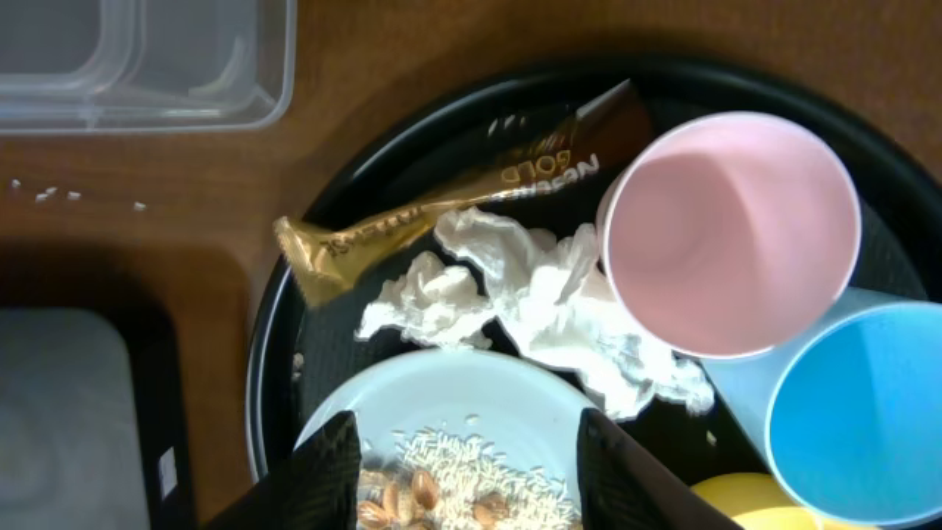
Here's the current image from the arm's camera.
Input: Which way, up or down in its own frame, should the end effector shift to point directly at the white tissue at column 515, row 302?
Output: Down
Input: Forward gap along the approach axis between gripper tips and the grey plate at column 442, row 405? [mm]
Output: 120mm
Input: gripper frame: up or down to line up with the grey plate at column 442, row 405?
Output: Down
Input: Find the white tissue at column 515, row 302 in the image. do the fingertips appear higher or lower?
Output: Lower
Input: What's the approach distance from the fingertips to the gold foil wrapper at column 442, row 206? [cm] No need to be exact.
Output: 12cm
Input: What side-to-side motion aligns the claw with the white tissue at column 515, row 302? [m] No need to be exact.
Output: 0.02m right
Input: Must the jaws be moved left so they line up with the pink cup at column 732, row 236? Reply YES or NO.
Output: NO
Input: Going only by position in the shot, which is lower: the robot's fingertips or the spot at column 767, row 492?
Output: The spot at column 767, row 492
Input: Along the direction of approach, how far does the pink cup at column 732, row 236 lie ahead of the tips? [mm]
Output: 116mm
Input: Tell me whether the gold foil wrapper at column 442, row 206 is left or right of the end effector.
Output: Left
